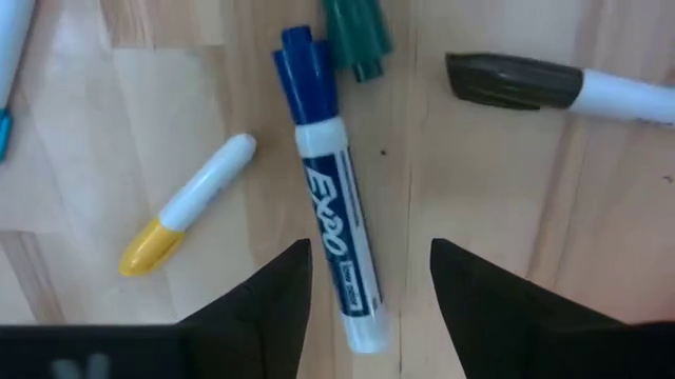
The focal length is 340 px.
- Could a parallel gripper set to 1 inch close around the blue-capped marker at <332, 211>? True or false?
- True
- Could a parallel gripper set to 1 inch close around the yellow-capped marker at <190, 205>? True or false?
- True
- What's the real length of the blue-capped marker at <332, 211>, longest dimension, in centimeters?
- 11.9 centimeters
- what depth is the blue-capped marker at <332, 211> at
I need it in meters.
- 0.112 meters
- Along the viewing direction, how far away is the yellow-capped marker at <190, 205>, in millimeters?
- 133 millimeters
